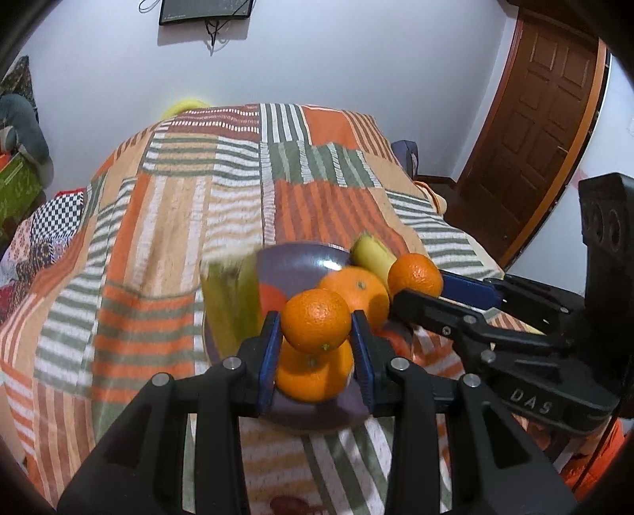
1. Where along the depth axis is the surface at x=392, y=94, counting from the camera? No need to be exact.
Looks like 120 cm.
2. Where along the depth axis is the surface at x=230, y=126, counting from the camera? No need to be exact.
Looks like 40 cm.
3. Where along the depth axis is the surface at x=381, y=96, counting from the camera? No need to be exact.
Looks like 119 cm.
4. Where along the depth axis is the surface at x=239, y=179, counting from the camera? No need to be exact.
Looks like 35 cm.
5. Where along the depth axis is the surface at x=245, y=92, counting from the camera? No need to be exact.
Looks like 94 cm.
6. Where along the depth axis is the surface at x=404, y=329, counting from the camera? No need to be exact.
Looks like 21 cm.
